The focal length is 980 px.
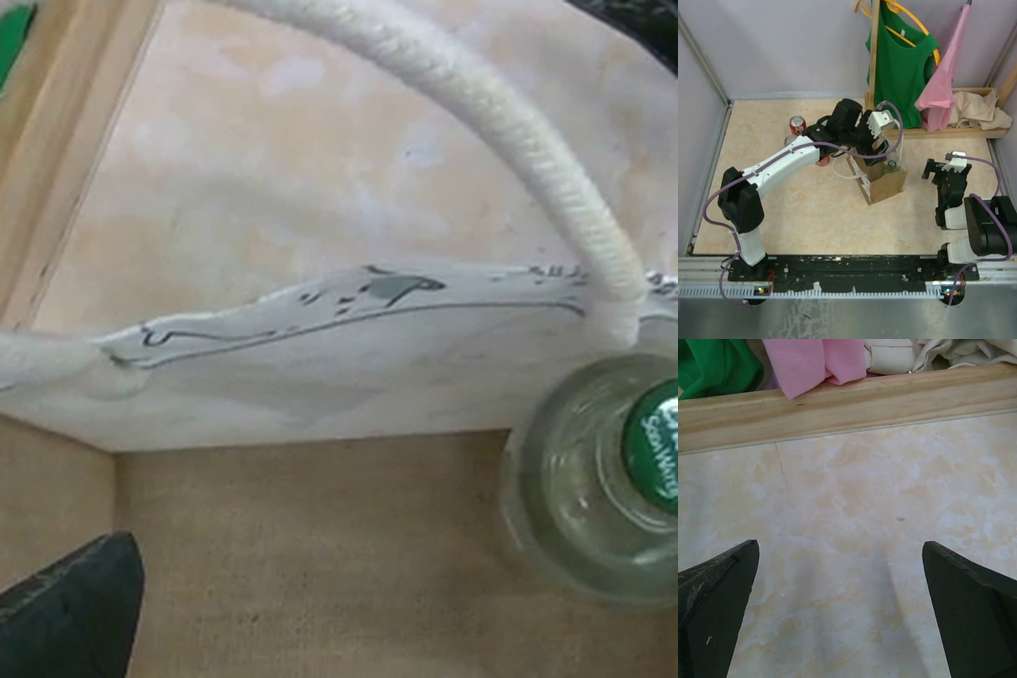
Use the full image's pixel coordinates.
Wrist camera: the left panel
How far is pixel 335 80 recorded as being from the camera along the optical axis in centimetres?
38.8

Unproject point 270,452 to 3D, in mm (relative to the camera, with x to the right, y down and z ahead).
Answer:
(-24, 41, 351)

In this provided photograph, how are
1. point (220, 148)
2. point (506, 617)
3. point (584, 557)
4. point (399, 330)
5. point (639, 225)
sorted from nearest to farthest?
point (584, 557)
point (399, 330)
point (506, 617)
point (639, 225)
point (220, 148)

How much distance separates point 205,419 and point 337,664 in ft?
0.317

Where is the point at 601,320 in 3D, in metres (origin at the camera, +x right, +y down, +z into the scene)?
(0.056, -0.004, 0.205)

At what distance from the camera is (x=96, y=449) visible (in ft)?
1.084

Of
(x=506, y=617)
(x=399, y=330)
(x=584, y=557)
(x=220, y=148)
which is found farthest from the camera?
(x=220, y=148)

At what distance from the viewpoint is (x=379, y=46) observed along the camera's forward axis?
0.140 m

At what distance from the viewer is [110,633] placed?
0.136m

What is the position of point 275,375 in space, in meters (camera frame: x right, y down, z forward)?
(-0.017, 0.010, 0.261)

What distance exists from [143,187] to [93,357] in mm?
191

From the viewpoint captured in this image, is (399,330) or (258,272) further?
(258,272)

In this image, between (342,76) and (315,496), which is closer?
(315,496)

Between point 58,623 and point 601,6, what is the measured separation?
0.824 feet

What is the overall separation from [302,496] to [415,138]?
143 millimetres

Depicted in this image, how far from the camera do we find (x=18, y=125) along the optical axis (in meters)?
0.339

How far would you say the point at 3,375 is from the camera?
0.608 ft

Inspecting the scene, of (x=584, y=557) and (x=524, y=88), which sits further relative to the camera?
(x=524, y=88)

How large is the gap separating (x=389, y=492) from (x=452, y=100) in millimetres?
215

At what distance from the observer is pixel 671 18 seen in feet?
0.923

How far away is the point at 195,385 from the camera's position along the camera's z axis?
0.884 feet

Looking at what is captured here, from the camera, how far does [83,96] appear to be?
0.364 m

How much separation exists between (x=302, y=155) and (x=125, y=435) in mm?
131
